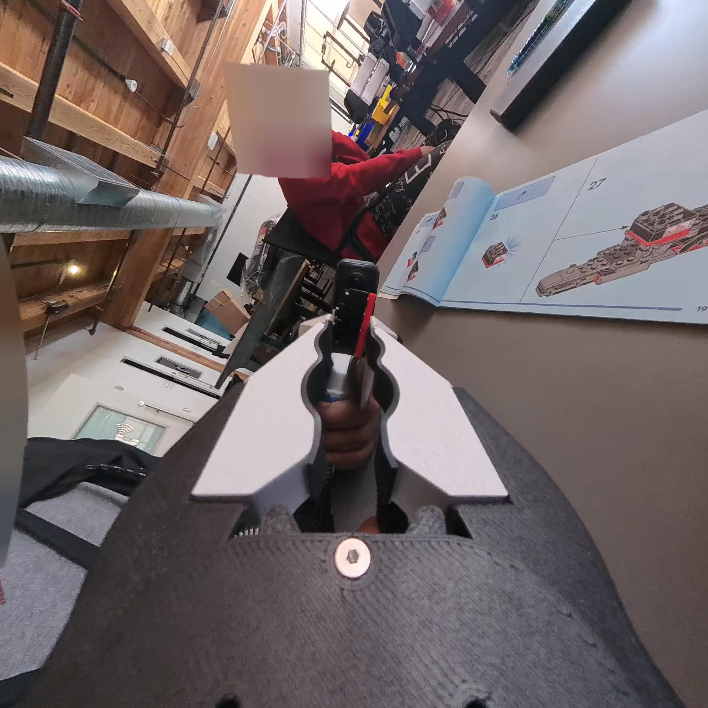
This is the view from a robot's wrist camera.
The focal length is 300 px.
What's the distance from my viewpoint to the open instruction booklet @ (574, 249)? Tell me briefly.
That's 19.3 cm.
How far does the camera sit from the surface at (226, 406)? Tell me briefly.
Its depth is about 8.6 cm.
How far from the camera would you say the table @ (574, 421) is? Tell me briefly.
I'd estimate 15.0 cm.
